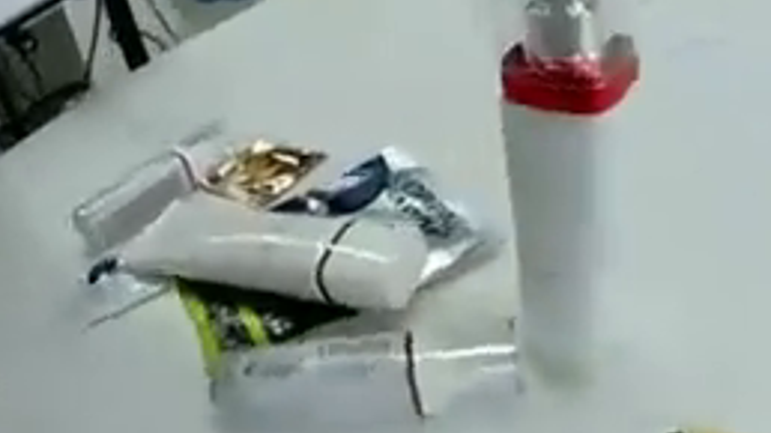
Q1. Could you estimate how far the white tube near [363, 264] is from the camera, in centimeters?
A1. 27.5

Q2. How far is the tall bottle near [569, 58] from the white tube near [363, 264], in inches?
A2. 5.5

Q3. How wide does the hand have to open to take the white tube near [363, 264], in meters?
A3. 0.039

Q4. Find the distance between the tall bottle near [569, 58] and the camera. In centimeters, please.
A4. 17.0

